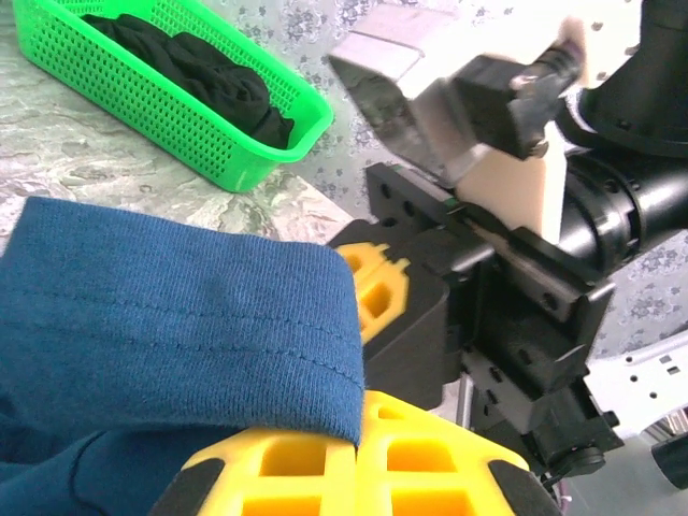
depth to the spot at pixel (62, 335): 2.9 inches
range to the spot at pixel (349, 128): 26.3 inches
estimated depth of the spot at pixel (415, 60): 3.8 inches
